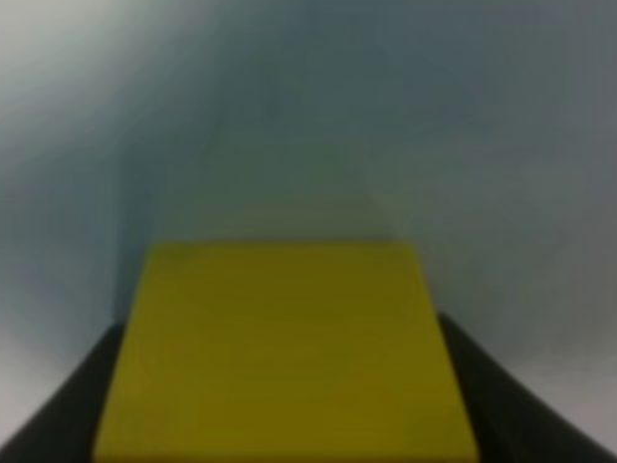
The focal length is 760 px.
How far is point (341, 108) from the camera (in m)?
0.11
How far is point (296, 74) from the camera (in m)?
0.11
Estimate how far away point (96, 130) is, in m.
0.11
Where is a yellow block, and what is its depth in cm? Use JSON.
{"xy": [281, 352], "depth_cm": 9.2}
